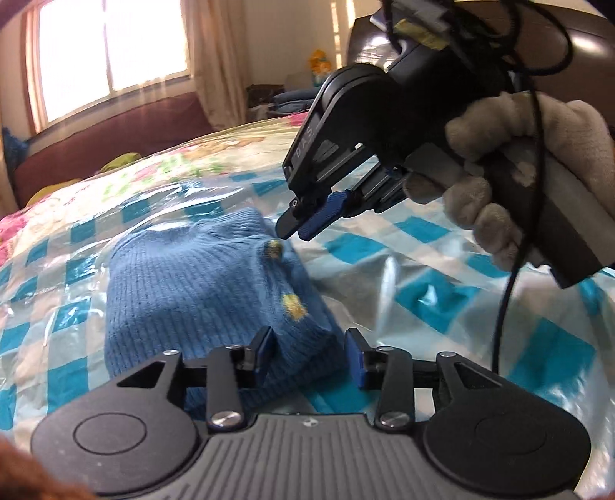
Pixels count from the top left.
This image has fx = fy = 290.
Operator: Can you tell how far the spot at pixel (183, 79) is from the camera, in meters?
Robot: 1.674 m.
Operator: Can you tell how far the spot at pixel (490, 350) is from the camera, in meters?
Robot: 0.159 m.
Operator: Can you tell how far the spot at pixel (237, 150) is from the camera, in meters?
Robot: 0.754 m.
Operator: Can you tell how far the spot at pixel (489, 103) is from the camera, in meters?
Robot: 0.099 m.
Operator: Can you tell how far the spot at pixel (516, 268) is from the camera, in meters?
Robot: 0.119 m.
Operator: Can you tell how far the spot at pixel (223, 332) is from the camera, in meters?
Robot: 0.168 m.
